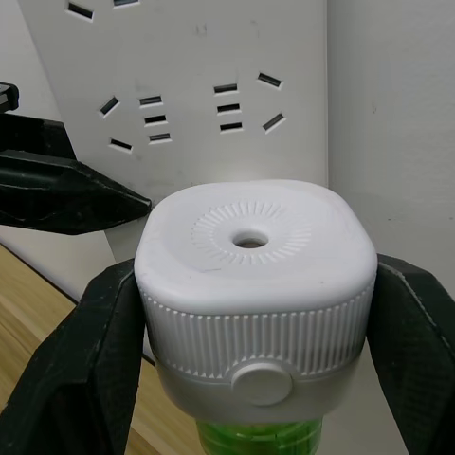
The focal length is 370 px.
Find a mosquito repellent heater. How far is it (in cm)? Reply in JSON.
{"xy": [256, 284], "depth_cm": 7.1}
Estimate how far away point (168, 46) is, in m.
0.11
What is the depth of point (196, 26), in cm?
10.3
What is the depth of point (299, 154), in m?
0.13
